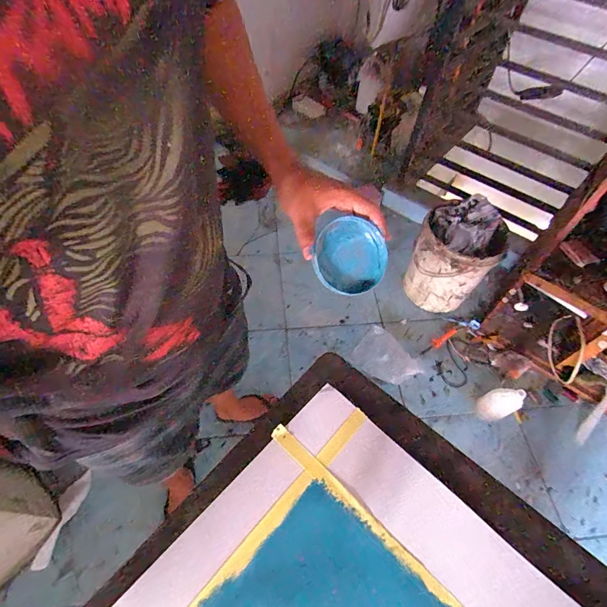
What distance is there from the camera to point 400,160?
184.1cm

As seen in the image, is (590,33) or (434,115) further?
(434,115)

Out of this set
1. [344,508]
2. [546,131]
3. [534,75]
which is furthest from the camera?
[546,131]

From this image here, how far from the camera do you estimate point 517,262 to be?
1435mm

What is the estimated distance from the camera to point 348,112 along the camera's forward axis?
2.106 meters

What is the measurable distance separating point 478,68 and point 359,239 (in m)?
1.763

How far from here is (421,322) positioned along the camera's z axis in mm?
1548

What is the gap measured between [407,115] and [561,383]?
1.399 metres

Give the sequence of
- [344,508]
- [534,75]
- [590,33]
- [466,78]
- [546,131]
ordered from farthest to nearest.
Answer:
[466,78] > [546,131] > [534,75] > [590,33] > [344,508]

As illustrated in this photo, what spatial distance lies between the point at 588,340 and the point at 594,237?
33.8cm

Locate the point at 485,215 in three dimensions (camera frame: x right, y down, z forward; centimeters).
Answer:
(65.0, -31.4, 128.6)

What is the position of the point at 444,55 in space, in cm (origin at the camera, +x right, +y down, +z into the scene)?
(68.0, -120.1, 174.5)

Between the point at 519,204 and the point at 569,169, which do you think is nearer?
the point at 569,169

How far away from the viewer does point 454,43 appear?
1.684 m

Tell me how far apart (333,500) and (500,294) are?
50.54 inches

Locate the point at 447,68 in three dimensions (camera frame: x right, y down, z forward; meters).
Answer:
(0.687, -1.122, 1.719)

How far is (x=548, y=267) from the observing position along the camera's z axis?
1261 millimetres

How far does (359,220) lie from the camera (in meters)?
0.426

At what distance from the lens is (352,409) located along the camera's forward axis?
0.524m

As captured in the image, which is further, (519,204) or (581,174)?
(519,204)

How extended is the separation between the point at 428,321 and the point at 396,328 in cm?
14.8

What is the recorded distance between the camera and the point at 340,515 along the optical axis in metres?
0.452

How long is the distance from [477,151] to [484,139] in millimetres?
129
